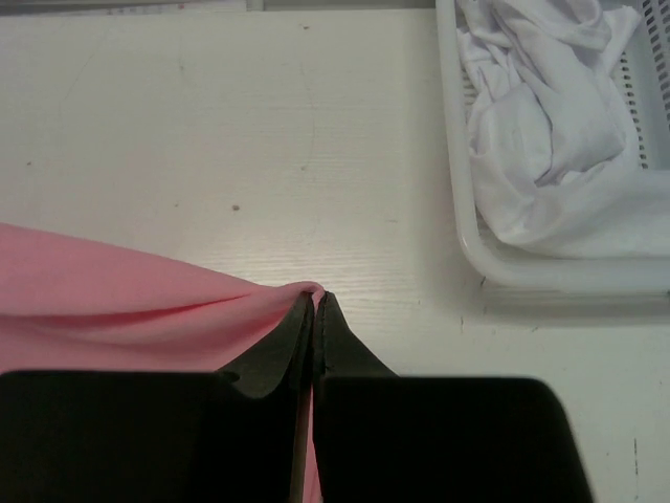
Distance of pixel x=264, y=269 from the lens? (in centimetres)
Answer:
~36.7 centimetres
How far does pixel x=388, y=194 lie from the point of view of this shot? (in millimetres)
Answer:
~382 millimetres
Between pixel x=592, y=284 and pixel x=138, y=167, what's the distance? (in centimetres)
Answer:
~38.8 centimetres
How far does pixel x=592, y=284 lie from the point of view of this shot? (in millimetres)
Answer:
~256 millimetres
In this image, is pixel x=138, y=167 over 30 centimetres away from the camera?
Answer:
Yes
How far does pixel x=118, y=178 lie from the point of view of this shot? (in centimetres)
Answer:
~38.7 centimetres
